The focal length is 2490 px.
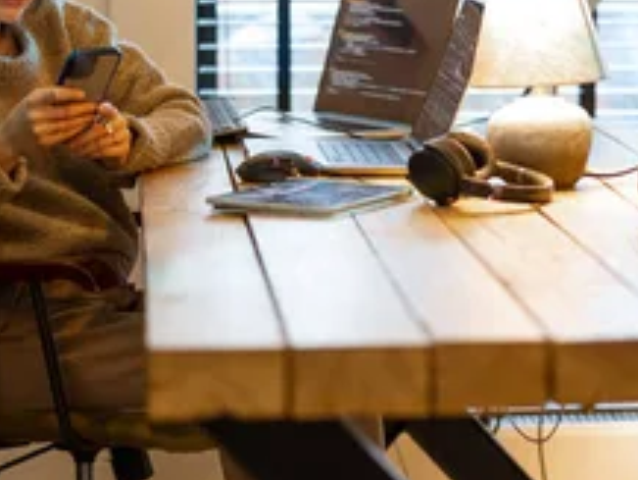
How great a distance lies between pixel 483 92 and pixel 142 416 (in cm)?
142

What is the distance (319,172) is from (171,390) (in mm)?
1344

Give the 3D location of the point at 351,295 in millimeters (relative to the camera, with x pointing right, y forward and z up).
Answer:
(33, 2544, -57)

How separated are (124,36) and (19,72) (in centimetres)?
85

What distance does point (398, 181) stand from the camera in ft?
11.6

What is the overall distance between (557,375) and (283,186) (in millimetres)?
1130

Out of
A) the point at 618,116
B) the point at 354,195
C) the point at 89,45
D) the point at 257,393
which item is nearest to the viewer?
the point at 257,393

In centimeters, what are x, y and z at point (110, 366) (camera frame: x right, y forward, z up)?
(-30, 363, -18)

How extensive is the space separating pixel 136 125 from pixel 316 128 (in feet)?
1.75

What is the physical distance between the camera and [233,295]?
8.38 ft

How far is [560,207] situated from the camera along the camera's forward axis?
10.8 feet

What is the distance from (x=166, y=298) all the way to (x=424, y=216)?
2.28 feet

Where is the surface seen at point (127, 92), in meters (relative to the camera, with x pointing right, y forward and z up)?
(-0.30, 3.96, 0.23)

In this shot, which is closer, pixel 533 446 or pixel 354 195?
pixel 354 195

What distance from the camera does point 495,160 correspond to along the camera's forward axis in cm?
340

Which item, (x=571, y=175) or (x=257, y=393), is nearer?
(x=257, y=393)

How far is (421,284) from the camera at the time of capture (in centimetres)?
262

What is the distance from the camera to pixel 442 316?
241 centimetres

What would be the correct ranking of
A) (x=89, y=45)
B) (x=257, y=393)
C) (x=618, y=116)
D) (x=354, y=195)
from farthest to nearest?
(x=618, y=116), (x=89, y=45), (x=354, y=195), (x=257, y=393)

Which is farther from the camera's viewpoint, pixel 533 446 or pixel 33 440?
pixel 533 446

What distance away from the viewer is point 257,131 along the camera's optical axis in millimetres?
4193

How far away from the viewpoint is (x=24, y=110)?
11.5 feet

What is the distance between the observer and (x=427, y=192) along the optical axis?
3.23 m
